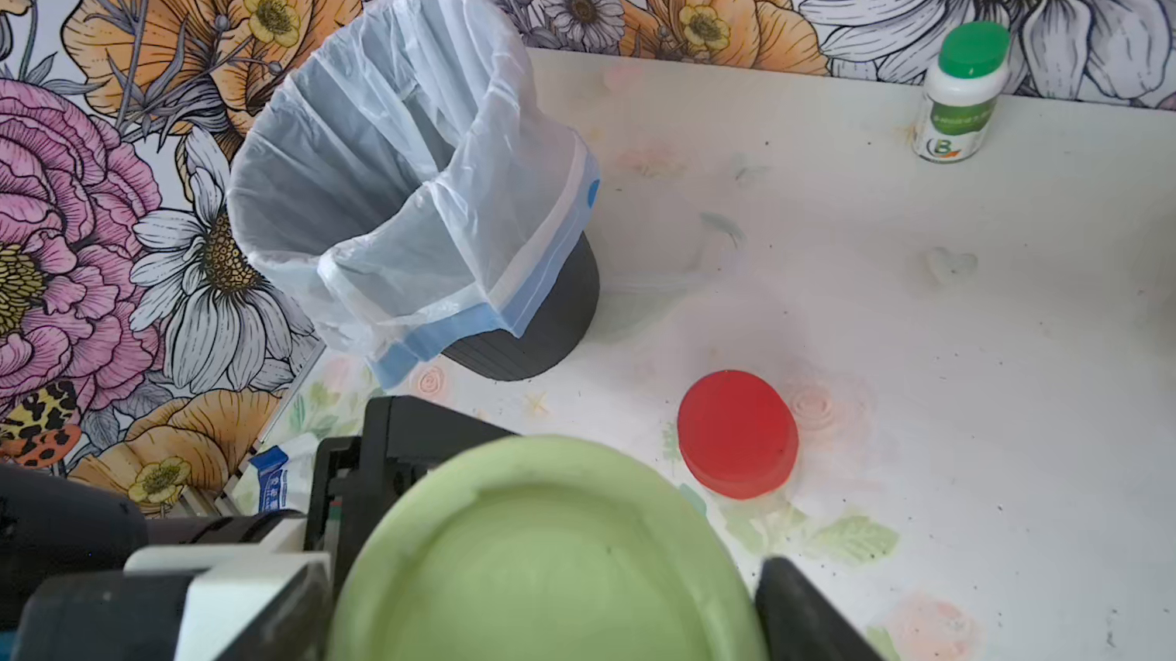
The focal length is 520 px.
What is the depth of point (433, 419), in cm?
17.8
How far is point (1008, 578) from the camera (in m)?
0.333
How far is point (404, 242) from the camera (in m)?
0.303
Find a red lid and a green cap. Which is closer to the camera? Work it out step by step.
Red lid: at (739, 437), depth ≈ 31.3 cm
Green cap: at (977, 43), depth ≈ 38.3 cm
Depths: 31.3 < 38.3
Answer: red lid
